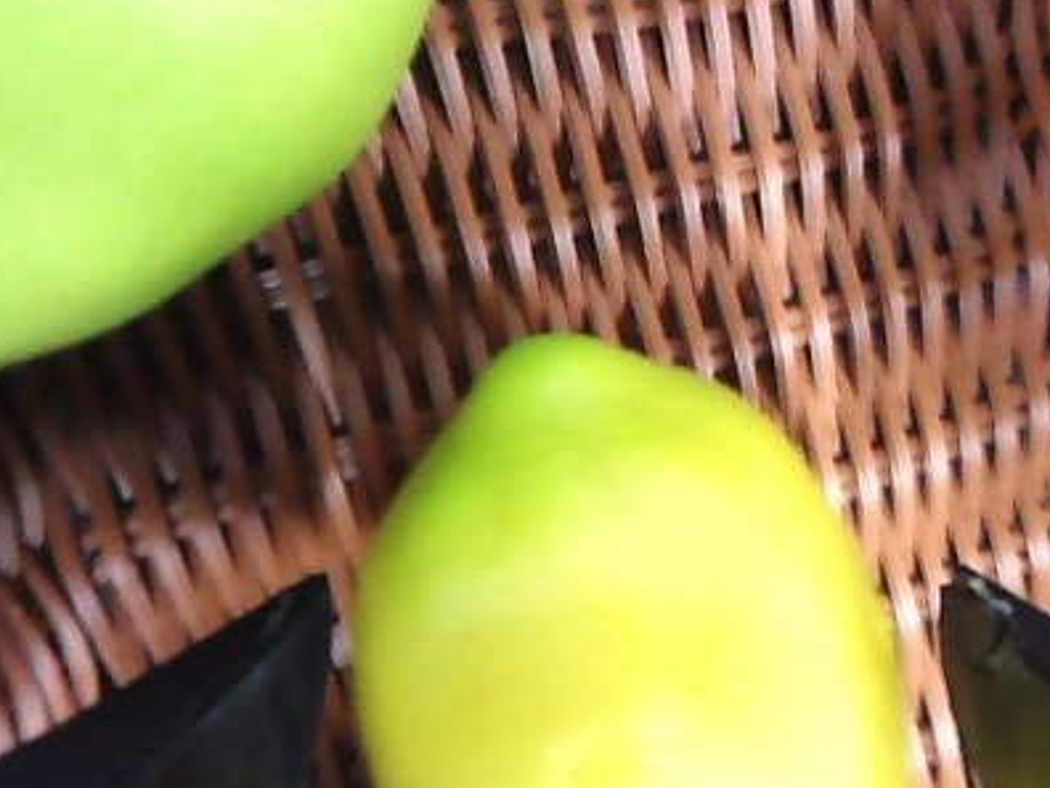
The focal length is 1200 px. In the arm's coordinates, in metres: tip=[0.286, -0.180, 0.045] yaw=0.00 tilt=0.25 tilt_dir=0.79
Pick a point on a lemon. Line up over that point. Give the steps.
Lemon: at (637, 712)
Where the gripper would land: (639, 611)
Error right in the picture ≈ -0.005 m
Error up in the picture ≈ 0.000 m
Picture right, in the arm's axes = (cos(yaw), sin(yaw)) = (cos(0.00), sin(0.00)) = (1.000, 0.000)
Picture up, in the arm's axes = (-sin(yaw), cos(yaw)) = (0.000, 1.000)
Move = error right · picture right + error up · picture up = -0.005 · (1.000, 0.000) + 0.000 · (0.000, 1.000) = (-0.005, 0.000) m
Target = tip + move = (0.286, -0.180) + (-0.005, 0.000) = (0.281, -0.180) m
Length of the move = √((-0.005)² + 0.000²) = 0.005 m
Lined up already (within 0.02 m)? 0.005 < 0.02, so yes
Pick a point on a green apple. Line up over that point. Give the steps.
Green apple: at (67, 25)
Where the gripper would land: (639, 611)
Error right in the picture ≈ -0.044 m
Error up in the picture ≈ 0.058 m
Picture right, in the arm's axes = (cos(yaw), sin(yaw)) = (cos(0.00), sin(0.00)) = (1.000, 0.000)
Picture up, in the arm's axes = (-sin(yaw), cos(yaw)) = (0.000, 1.000)
Move = error right · picture right + error up · picture up = -0.044 · (1.000, 0.000) + 0.058 · (0.000, 1.000) = (-0.044, 0.058) m
Target = tip + move = (0.286, -0.180) + (-0.044, 0.058) = (0.242, -0.122) m
Length of the move = √((-0.044)² + 0.058²) = 0.073 m
Lined up already (within 0.02 m)? 0.073 ≥ 0.02, so no
